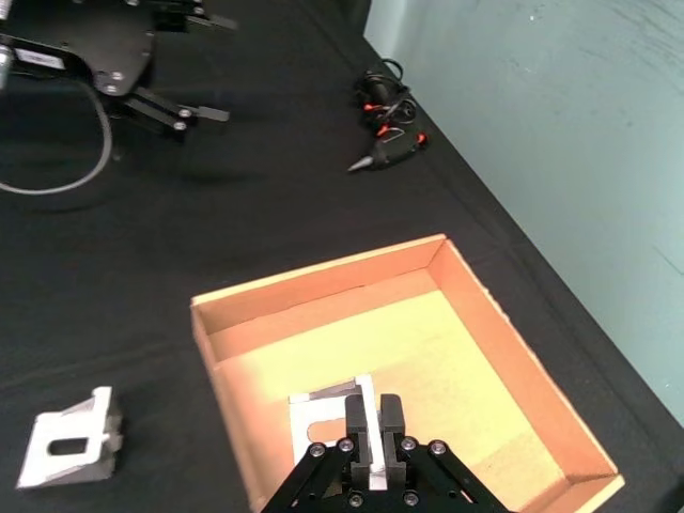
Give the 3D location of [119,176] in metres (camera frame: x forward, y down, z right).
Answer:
(0.343, -0.066, -0.182)

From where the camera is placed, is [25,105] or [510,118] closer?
[25,105]

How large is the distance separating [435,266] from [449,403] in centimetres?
11.3

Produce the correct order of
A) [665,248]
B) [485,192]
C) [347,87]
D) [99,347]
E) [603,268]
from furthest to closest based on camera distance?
[603,268] > [665,248] > [347,87] > [485,192] > [99,347]

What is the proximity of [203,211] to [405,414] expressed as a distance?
221mm

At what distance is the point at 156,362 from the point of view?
0.26 meters

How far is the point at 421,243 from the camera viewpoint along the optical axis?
32.9 centimetres

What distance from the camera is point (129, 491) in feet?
0.71

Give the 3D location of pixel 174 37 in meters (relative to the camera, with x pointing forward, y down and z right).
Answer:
(0.491, -0.258, -0.196)

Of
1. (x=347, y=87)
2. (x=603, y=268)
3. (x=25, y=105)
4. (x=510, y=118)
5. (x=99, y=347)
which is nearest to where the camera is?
(x=99, y=347)

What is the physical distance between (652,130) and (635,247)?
16.1 cm

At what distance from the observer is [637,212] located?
59.1 centimetres

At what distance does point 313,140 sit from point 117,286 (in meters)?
0.24

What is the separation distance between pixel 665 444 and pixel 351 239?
0.29m

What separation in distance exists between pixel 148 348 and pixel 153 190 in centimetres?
14.1

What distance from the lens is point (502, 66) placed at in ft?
2.46

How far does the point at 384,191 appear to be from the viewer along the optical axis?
0.42 m

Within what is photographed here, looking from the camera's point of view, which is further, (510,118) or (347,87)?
(510,118)

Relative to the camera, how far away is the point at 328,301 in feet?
1.05

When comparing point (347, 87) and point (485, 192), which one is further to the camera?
point (347, 87)

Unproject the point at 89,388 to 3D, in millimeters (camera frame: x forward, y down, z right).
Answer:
(242, 76, -146)

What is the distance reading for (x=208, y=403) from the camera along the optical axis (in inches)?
10.03

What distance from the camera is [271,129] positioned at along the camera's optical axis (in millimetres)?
434
